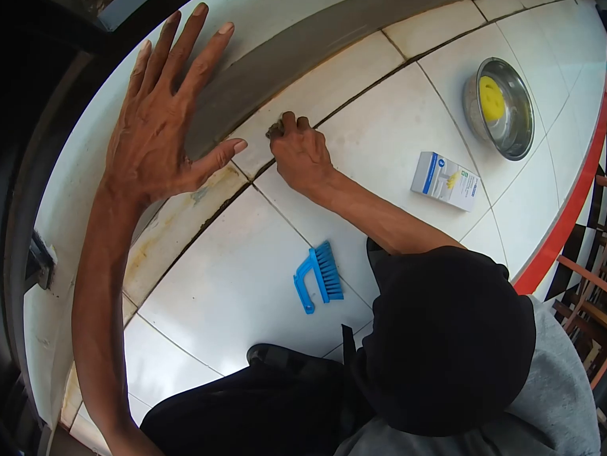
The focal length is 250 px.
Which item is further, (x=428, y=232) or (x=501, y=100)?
(x=501, y=100)

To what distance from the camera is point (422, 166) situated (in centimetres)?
42.5

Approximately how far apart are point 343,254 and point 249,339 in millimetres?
275

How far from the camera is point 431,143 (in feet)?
1.372

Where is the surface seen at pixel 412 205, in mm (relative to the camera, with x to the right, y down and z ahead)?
(214, -45, 447)

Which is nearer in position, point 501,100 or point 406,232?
point 406,232

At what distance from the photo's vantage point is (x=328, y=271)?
17.49 inches

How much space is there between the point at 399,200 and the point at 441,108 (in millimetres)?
222

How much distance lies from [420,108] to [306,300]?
0.441m

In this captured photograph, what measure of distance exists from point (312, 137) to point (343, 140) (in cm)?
11.1

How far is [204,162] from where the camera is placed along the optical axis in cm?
19.6

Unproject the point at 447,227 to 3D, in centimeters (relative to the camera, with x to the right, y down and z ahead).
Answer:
(31.1, -0.2, 46.6)

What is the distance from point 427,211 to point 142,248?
0.593 metres

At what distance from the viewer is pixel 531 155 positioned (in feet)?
1.478

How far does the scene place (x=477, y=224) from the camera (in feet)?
1.588

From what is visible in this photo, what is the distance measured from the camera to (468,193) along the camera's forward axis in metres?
0.416

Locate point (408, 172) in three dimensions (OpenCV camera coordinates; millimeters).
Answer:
(198, -107, 427)

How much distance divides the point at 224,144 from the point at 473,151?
1.702 feet

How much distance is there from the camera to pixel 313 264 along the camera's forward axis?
43.9 cm

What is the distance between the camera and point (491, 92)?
0.334 metres
